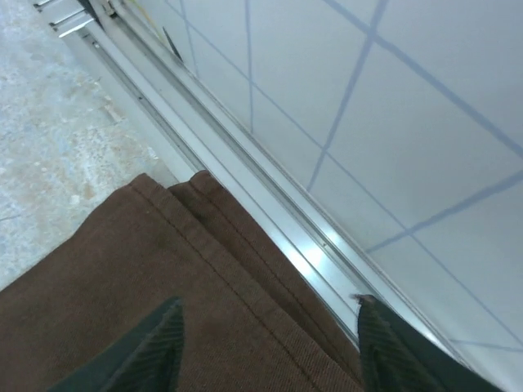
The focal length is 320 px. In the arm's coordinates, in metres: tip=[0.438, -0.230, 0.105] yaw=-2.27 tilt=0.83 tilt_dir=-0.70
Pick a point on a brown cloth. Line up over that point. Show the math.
Brown cloth: pixel (155, 244)
Spot straight below the gripper: (270, 318)
Gap right in the image ≈ -0.066 m
Gap up in the image ≈ 0.040 m
Image right, in the arm's axes = (cos(yaw), sin(yaw)) = (cos(-2.27), sin(-2.27)) = (-0.644, -0.765)
Image up, in the arm's axes = (-sin(yaw), cos(yaw)) = (0.765, -0.644)
Move = gap right × image right + gap up × image up = -0.066 × (-0.644, -0.765) + 0.040 × (0.765, -0.644) = (0.073, 0.025) m
Goal = tip + move = (0.438, -0.230) + (0.073, 0.025) = (0.511, -0.205) m
Length of the move = √(0.073² + 0.025²) = 0.077 m
Lined up before the move (within 0.02 m)? 0.077 ≥ 0.02, so no
